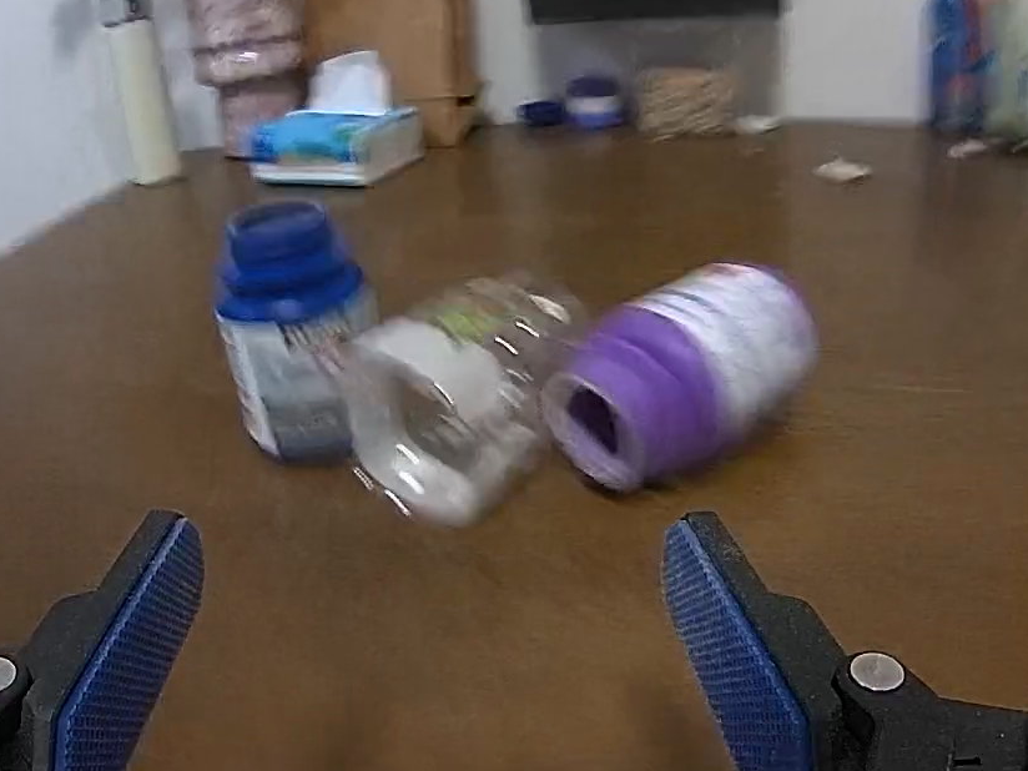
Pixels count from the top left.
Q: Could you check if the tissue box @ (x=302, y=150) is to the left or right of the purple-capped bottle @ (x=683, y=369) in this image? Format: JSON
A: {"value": "left"}
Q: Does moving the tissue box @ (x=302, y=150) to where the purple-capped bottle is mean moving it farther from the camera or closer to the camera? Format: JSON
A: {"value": "closer"}
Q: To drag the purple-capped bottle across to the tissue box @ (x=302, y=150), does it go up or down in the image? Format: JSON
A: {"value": "up"}
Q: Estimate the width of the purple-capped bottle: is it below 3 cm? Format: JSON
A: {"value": false}
